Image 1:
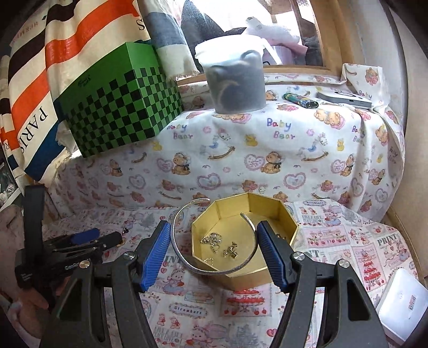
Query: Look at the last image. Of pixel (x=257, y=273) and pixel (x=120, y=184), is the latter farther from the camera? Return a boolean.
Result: true
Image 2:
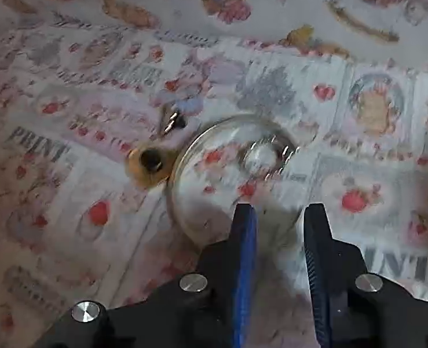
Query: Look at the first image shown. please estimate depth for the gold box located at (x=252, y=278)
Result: 13.6 cm
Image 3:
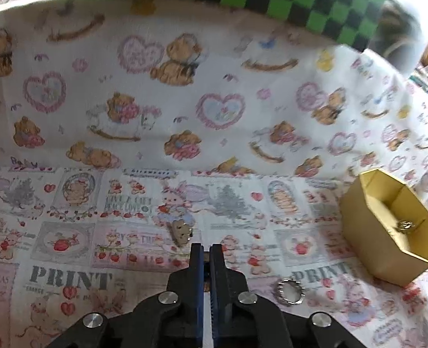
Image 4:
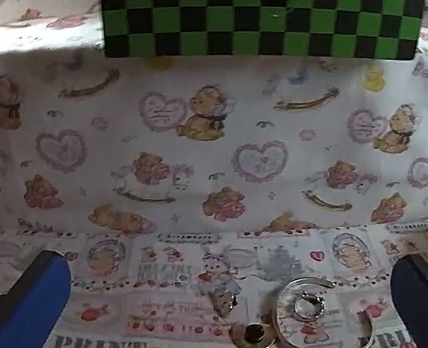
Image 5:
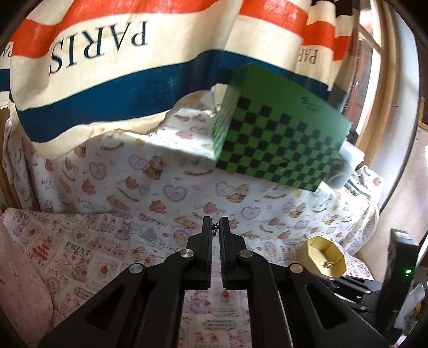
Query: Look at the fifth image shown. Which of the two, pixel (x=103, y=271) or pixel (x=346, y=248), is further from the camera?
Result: pixel (x=346, y=248)
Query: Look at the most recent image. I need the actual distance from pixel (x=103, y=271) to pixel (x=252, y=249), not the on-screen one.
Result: 25.5 cm
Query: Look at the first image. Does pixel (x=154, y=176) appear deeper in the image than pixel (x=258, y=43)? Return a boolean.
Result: true
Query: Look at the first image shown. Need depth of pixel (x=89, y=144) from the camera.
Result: 21.1 cm
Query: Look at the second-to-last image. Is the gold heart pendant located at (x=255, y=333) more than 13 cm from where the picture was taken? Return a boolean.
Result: true
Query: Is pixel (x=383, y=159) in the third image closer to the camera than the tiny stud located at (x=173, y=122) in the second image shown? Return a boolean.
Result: false
